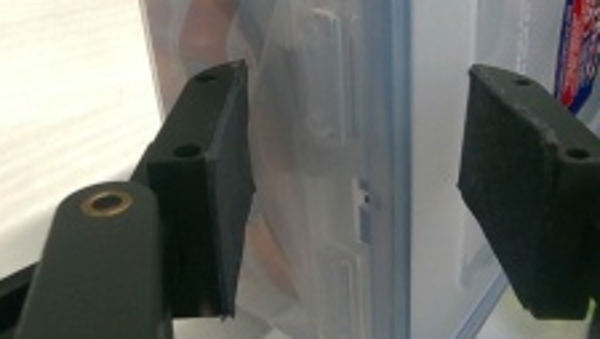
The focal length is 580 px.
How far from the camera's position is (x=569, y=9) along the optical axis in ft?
0.630

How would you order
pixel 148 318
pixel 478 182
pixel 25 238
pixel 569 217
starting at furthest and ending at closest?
pixel 25 238
pixel 478 182
pixel 569 217
pixel 148 318

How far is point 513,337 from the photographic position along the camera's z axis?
0.466 m

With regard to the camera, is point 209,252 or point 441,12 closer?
point 209,252

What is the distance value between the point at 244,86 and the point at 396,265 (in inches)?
1.87

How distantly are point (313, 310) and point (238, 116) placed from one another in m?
0.074

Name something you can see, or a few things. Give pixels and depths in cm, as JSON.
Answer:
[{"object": "side latch", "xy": [329, 86], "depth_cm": 11.0}]

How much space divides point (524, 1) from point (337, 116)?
8.7cm

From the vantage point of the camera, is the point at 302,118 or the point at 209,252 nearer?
the point at 209,252

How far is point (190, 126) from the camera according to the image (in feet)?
0.294

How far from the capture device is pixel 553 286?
8.7 cm

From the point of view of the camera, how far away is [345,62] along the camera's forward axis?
0.104 meters

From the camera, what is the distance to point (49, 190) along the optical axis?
0.373m

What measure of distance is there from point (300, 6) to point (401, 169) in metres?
0.036

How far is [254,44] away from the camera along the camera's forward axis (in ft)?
0.414

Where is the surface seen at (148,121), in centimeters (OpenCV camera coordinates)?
(-11.3, -3.6, 43.6)

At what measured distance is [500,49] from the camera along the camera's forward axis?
0.159 meters

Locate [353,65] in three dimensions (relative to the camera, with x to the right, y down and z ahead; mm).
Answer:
(10, -19, 102)
